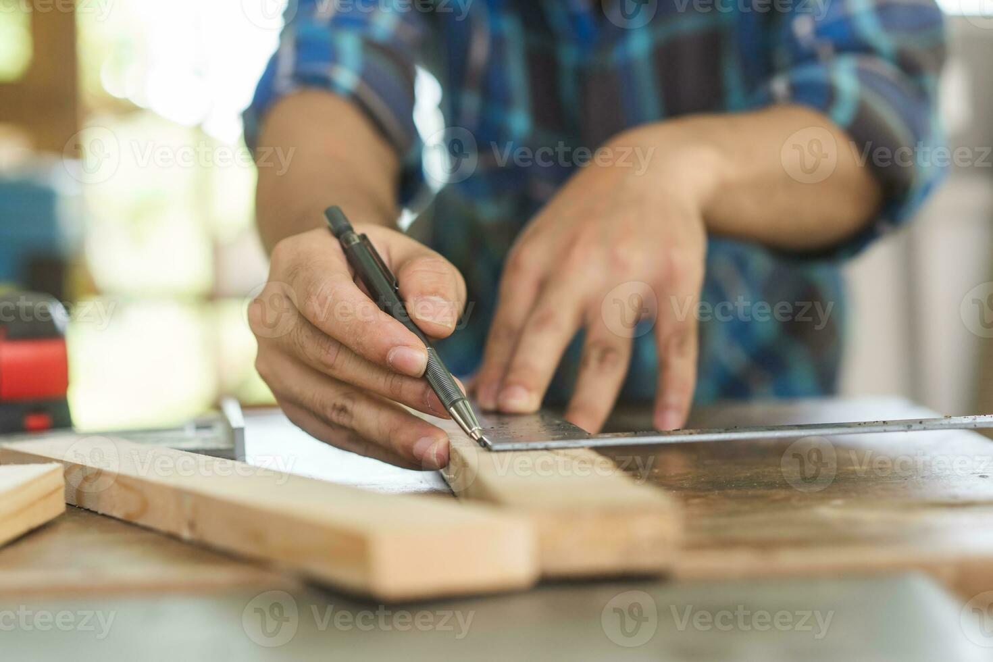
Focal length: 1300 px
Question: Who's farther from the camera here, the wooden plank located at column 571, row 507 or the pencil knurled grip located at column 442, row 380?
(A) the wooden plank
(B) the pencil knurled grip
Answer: B

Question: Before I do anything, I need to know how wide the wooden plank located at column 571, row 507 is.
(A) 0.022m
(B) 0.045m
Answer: B

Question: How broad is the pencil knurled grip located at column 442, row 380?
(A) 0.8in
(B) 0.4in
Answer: B

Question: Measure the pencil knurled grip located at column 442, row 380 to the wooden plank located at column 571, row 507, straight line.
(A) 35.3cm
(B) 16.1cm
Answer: B

